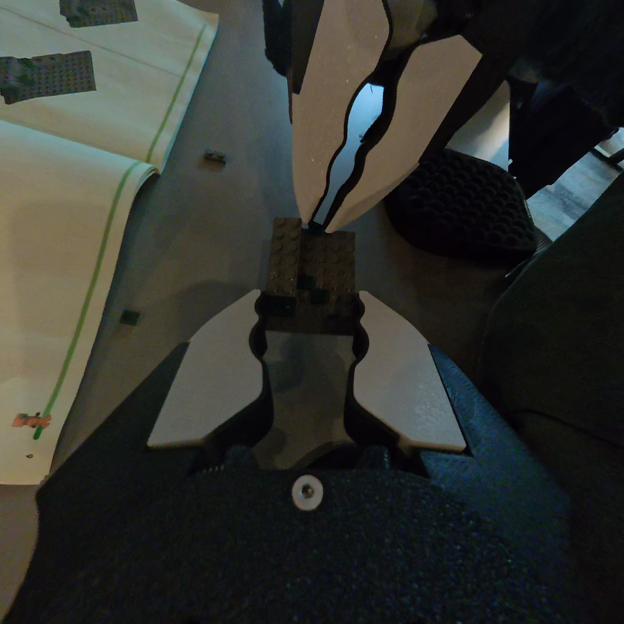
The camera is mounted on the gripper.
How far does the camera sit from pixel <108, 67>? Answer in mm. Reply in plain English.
Relative to the camera, pixel <108, 67> sits at a depth of 199mm.

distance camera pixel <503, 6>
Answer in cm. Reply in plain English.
The camera sees pixel <503, 6> at a depth of 9.7cm.

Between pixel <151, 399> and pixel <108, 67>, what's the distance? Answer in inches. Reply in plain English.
In the real scene, pixel <151, 399> and pixel <108, 67> are separated by 10.6in, point to point.

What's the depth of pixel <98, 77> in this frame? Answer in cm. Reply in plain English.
In camera coordinates, pixel <98, 77> has a depth of 19.3cm.

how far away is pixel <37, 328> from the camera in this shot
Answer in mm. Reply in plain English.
In camera coordinates, pixel <37, 328> has a depth of 134mm.

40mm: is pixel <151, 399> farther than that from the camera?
yes

